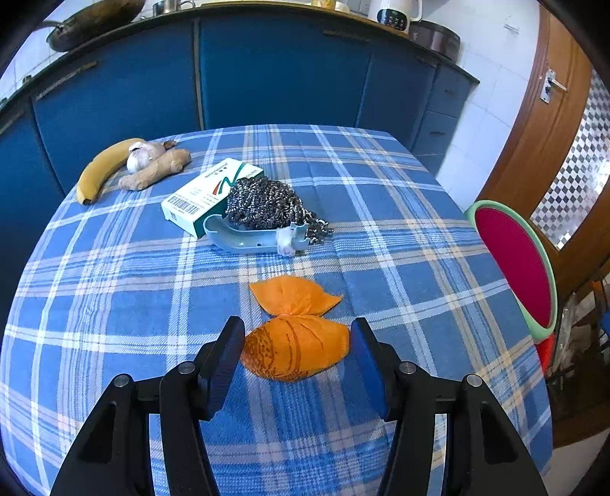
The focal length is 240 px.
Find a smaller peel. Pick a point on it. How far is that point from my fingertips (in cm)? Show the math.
Where the fingertips would meet: pixel (299, 322), depth ≈ 13.1 cm
Smaller peel: pixel (293, 295), depth ≈ 14.1 cm
Forward = object depth - fingertip depth = 14.1 - 13.1 = 1.0 cm
Right of the fingertips ≈ -0.3 cm
Down from the fingertips ≈ -1.4 cm
Straight-line distance = √(forward² + right² + down²) = √(1.0² + (-0.3)² + (-1.4)²) = 1.7 cm
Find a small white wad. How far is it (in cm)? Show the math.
Position in the image: (286, 242)
Edge pixels: (285, 256), (286, 227)
Size in pixels = √((286 - 285)² + (256 - 227)²) = 29 px
Real size ≈ 2.1 cm
Distance = focal length × real size / size in pixels = 240 × 2.1 / 29 = 17.4 cm
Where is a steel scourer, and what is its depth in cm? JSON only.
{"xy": [266, 203], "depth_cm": 16.1}
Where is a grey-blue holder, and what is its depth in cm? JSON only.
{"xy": [244, 238], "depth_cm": 16.9}
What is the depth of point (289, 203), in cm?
17.1
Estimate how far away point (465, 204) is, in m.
1.106
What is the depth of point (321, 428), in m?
0.103
